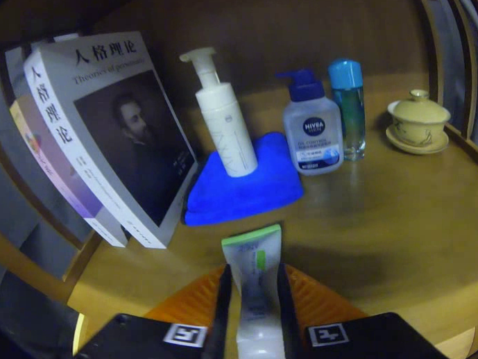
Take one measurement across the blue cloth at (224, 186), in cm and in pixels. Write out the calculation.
Actual span ≈ 12.7 cm
Endpoints: (188, 200), (292, 163)
Span in the image = √((292 − 188)² + (200 − 163)²) = 110 px
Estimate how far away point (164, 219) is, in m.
0.233
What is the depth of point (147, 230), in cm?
20.5
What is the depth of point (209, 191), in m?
0.250
